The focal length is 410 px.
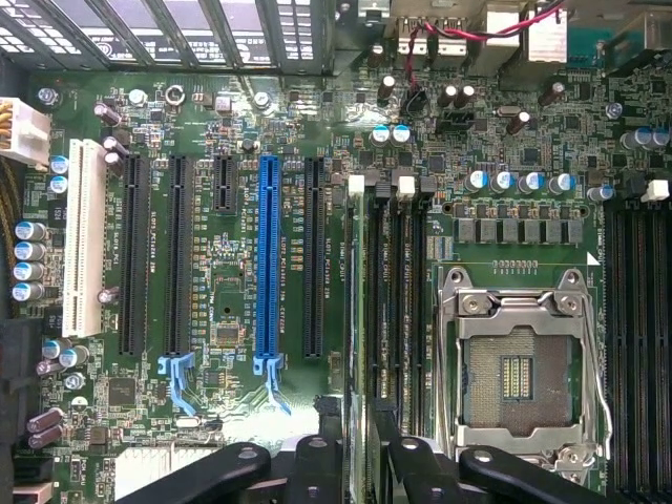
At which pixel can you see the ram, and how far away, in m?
(358, 316), 0.190 m

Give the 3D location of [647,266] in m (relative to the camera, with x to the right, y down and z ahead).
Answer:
(0.152, 0.005, 0.198)

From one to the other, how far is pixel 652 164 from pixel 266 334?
20.6 centimetres

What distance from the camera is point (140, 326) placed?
189mm

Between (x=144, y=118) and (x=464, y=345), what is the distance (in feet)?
0.611

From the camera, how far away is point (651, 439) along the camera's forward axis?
0.640ft

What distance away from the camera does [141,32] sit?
0.167 m

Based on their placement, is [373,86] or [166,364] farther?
[373,86]

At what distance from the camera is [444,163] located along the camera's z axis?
0.199 m

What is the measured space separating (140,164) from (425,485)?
0.173 m

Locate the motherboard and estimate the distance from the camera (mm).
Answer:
(226, 284), 194 mm

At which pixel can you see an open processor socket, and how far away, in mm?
(515,369), 193 mm

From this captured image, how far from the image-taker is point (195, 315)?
19.3 centimetres

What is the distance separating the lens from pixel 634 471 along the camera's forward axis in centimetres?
19.4

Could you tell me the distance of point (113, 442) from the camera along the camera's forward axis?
0.620 ft

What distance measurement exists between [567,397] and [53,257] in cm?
25.1

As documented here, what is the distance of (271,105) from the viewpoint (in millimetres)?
198

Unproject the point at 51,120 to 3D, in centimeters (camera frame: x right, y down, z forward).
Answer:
(-13.5, -6.5, 19.4)

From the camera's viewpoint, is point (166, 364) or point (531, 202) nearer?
point (166, 364)
